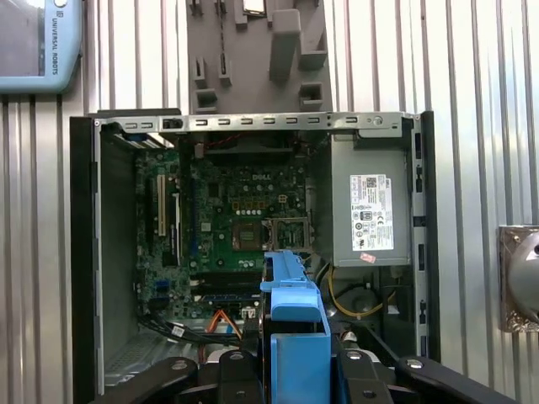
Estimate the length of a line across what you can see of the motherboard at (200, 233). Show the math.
Real span ~ 24.4 cm
Edges: (137, 234), (309, 233)
Span in pixels = sqrt((309 - 137)**2 + (234 - 233)**2) = 172 px
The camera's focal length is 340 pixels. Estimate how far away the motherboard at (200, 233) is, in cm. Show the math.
Depth = focal length * real span / span in pixels = 340 * 24.4 / 172 = 48.2 cm
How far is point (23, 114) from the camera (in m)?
0.495
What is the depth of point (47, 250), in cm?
49.1
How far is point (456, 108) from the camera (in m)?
0.511
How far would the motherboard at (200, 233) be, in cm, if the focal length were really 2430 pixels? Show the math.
Depth = focal length * real span / span in pixels = 2430 * 24.4 / 172 = 344.7 cm
